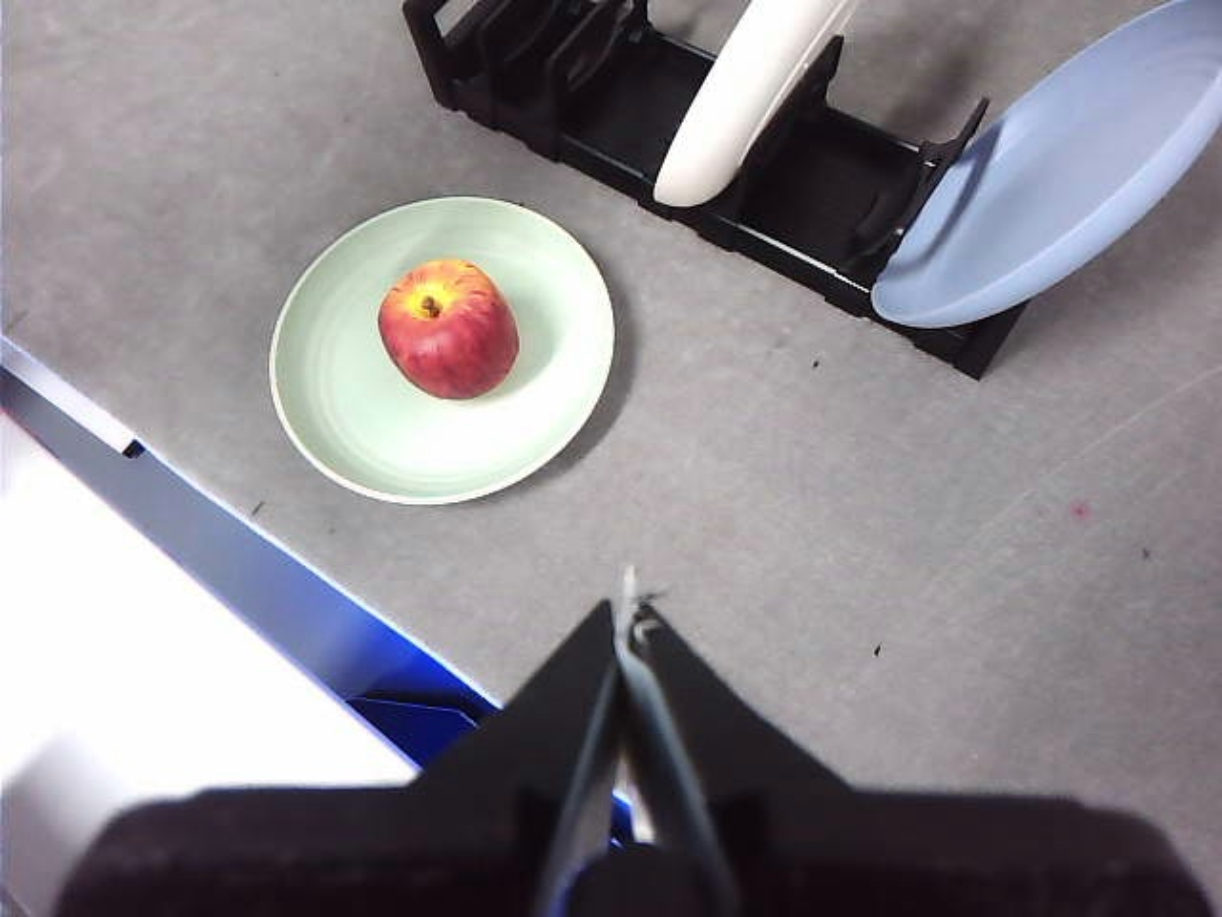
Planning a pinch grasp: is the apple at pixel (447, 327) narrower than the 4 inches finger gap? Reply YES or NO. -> YES
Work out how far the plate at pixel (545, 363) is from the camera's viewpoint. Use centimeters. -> 50.9 centimeters
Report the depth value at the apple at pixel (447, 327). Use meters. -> 0.447 meters
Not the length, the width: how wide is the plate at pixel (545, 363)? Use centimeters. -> 19.9 centimeters
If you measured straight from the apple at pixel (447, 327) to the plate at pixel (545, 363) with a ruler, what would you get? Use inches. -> 3.0 inches
